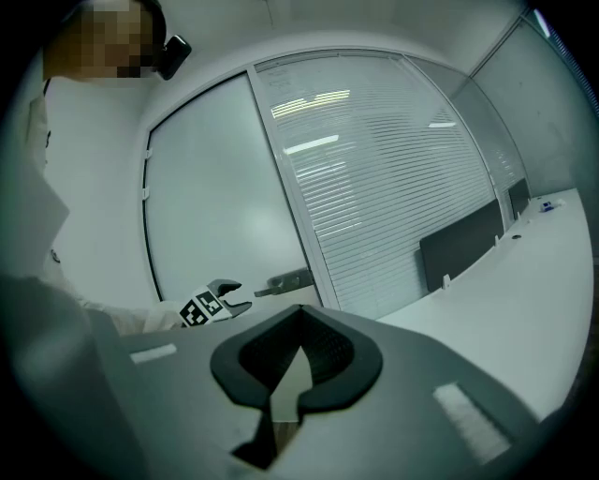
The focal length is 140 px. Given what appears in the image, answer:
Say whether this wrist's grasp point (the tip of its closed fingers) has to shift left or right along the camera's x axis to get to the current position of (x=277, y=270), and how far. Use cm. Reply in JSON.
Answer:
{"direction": "left", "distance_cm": 8.6}

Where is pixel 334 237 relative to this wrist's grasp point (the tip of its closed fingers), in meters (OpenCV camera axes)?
(0.129, -0.045, 0.412)

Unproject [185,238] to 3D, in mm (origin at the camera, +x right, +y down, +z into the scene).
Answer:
(-540, 14, 551)

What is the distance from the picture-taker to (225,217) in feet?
1.778

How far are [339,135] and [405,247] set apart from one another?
21.35 inches

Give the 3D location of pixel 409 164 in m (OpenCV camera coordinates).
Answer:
(0.479, -0.316, 0.500)

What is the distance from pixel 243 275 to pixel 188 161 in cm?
64.1

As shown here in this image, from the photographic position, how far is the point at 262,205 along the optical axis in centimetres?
53.5

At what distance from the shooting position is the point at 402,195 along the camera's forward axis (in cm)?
50.4

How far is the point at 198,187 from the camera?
0.553m

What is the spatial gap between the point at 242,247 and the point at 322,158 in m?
0.476

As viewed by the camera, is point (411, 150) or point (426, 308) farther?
point (411, 150)

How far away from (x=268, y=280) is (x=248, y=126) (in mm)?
705

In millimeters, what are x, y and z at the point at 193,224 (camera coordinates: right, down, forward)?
(-493, -50, 550)

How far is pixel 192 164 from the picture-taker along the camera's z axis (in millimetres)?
560

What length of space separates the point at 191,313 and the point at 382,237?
0.620 meters

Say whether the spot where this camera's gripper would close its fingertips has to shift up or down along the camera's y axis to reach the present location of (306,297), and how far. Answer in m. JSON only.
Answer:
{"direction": "down", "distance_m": 0.188}

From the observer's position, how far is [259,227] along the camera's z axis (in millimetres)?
534

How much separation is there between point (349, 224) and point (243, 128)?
0.650 meters

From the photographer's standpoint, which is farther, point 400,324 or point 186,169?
point 186,169

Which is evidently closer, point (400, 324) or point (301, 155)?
point (400, 324)

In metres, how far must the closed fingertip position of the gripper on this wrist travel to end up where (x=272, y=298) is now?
0.478

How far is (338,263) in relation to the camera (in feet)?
1.693

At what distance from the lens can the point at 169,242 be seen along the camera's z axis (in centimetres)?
55.7

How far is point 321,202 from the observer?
20.54 inches
